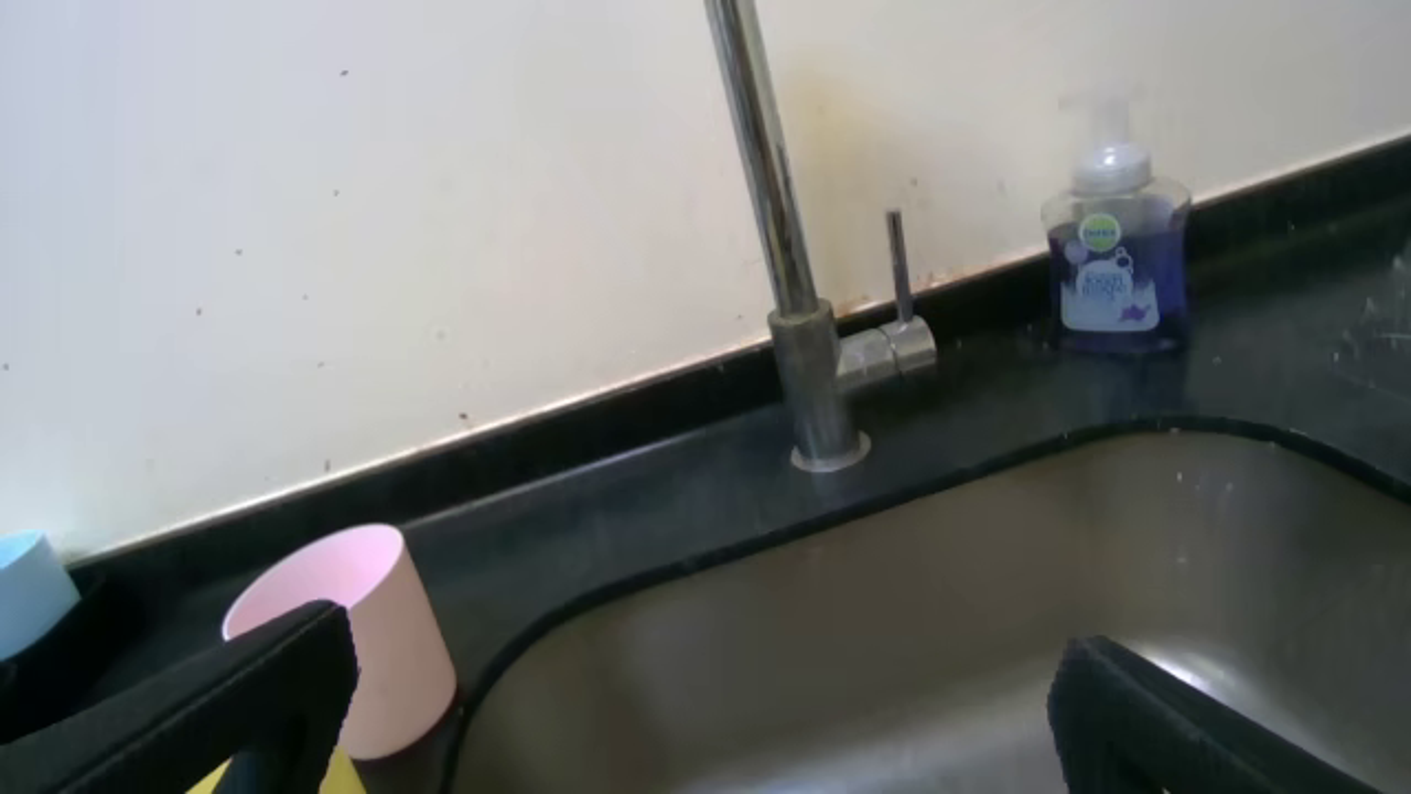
Prompt: Looking at this photo, what's the depth of the soap bottle (inches)?
Response: 16

Prompt: Checking: how far is the faucet from my camera right now (inches)?
Response: 15

Prompt: I'd like the distance from the camera to the tap. (in inches)
Response: 14

Prompt: Judging from the image, how far is the soap bottle @ (1118, 254) from the faucet @ (761, 221) (inches)?
Response: 8

Prompt: The soap bottle length (inches)?
Response: 6

